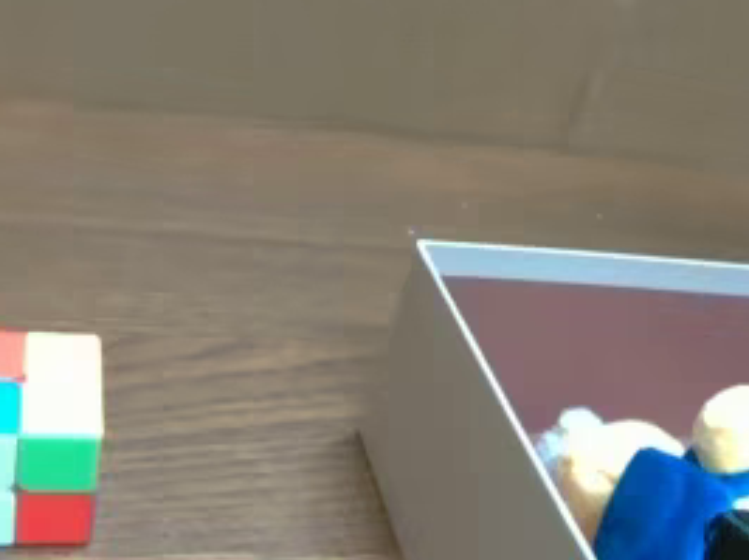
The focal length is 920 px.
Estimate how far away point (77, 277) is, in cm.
43.2
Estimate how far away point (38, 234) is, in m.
0.457
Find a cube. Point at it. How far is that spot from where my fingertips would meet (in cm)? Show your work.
Where the fingertips would meet: pixel (249, 540), depth ~ 9.5 cm
Cube: pixel (18, 398), depth ~ 28.2 cm
Ahead = object depth - fingertip depth = 28.2 - 9.5 = 18.7 cm
Right of the fingertips ~ -7.3 cm
Down from the fingertips ~ 2.2 cm
Straight-line distance = sqrt(ahead**2 + right**2 + down**2) = sqrt(18.7**2 + (-7.3)**2 + 2.2**2) = 20.2 cm
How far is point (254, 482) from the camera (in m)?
0.338
